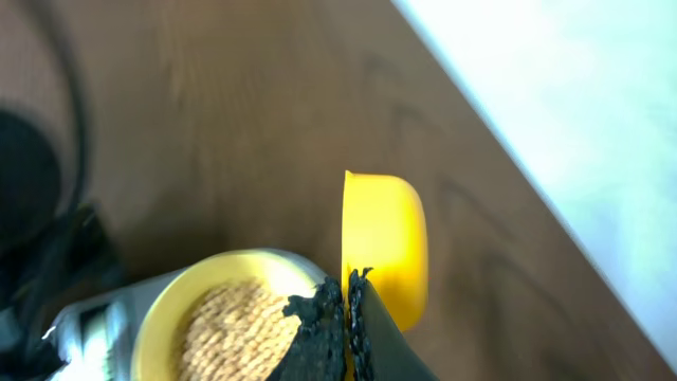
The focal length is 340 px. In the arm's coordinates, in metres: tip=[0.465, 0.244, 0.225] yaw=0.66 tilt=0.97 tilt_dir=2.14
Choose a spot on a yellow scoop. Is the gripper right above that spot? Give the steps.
Yellow scoop: at (386, 243)
Where the gripper would land: (297, 365)
Offset right in the picture ~ 0.017 m
Offset up in the picture ~ 0.024 m
Picture right, in the arm's axes = (cos(yaw), sin(yaw)) = (cos(0.66), sin(0.66)) = (0.790, 0.613)
Picture up, in the arm's axes = (-sin(yaw), cos(yaw)) = (-0.613, 0.790)
Move = offset right * picture right + offset up * picture up = 0.017 * (0.790, 0.613) + 0.024 * (-0.613, 0.790) = (-0.001, 0.029) m
New position = tip + move = (0.465, 0.244) + (-0.001, 0.029) = (0.464, 0.273) m
Distance to move = sqrt((-0.001)**2 + 0.029**2) = 0.029 m
Lined up (within 0.02 m)? 0.029 >= 0.02, so no
